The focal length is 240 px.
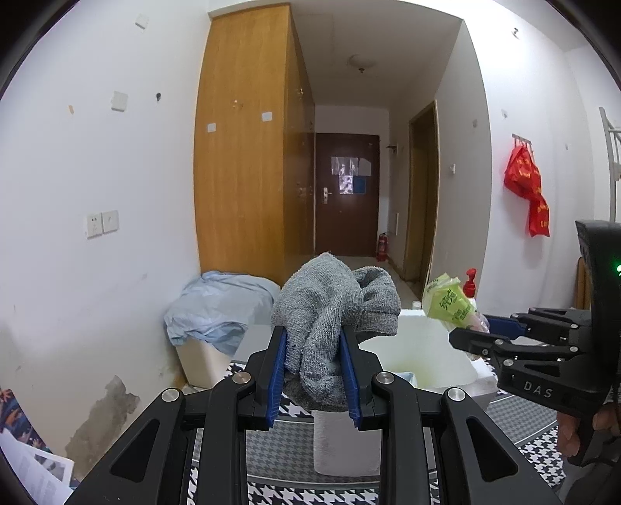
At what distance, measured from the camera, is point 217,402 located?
0.064m

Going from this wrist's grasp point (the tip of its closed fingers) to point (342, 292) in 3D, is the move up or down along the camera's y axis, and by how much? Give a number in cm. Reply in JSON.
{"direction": "up", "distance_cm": 2.4}

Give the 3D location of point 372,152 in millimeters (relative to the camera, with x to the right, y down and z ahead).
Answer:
(949, -1861, 3380)

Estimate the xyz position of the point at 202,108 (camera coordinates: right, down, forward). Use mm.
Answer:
(-694, -1016, 1138)

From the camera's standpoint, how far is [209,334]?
1.014 metres

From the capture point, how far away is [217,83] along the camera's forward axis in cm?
107.9

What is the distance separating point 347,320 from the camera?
0.117 m

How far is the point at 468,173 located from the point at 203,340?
6.328 feet

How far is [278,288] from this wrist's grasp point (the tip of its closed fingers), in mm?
1301

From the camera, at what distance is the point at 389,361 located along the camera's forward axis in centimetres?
32.1

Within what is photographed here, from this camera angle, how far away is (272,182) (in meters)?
1.281

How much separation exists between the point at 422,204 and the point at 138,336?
2.879 meters

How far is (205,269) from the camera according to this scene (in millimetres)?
1483

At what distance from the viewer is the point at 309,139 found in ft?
9.098

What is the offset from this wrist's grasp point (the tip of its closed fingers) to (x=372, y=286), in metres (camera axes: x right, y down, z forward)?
(0.035, -0.025, 0.003)

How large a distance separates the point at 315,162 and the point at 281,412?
3.712m

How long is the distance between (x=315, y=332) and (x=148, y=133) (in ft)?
4.089

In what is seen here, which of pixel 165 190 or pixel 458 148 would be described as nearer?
pixel 165 190

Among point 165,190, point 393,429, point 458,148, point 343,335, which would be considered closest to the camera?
point 393,429

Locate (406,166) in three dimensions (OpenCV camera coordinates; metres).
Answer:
(1.176, -1.290, 2.615)

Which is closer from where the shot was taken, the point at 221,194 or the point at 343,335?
the point at 343,335

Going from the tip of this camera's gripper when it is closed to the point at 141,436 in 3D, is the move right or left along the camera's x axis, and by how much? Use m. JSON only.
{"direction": "left", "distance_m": 0.051}

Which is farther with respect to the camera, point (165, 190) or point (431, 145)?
point (431, 145)

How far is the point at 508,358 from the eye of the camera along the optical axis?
0.109 metres

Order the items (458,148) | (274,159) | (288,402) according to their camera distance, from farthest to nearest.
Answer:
1. (458,148)
2. (274,159)
3. (288,402)

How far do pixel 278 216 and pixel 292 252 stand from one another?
431mm

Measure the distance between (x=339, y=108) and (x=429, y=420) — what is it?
13.528ft
